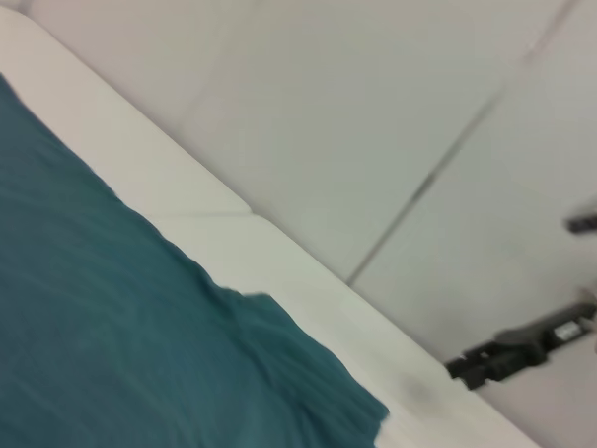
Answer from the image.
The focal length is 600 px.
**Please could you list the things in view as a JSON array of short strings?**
["dark teal fabric", "white surface", "pale grey panels", "black object at the right edge"]

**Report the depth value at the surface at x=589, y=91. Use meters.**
In this image, the depth of the surface at x=589, y=91 is roughly 0.74 m.

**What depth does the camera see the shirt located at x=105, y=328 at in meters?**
The depth of the shirt located at x=105, y=328 is 0.44 m.

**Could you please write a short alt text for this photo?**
A piece of dark teal fabric lies on a white surface, with a black object at the right edge.

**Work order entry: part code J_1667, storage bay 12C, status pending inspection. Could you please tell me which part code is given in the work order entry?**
The part code given in the work order entry is J_1667.

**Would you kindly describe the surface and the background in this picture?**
There is a plain white surface with a pale grey, panel-like background that has a dark seam running across it.

